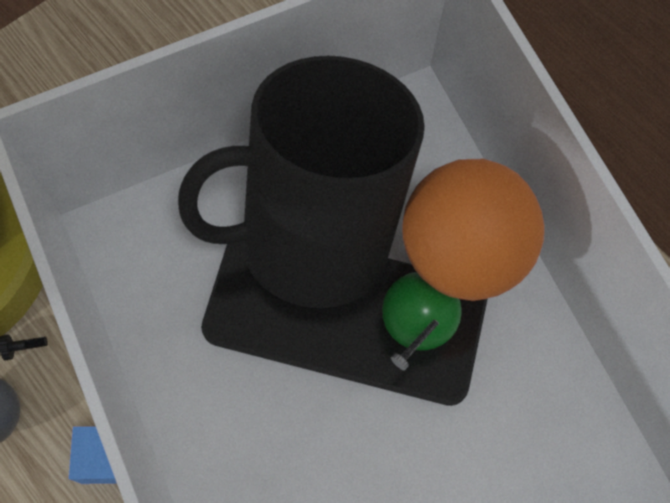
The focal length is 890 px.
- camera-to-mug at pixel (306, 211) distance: 425mm
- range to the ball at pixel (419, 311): 465mm
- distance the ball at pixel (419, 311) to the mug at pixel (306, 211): 86mm
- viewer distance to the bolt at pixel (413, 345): 457mm
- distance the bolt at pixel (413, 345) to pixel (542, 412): 96mm
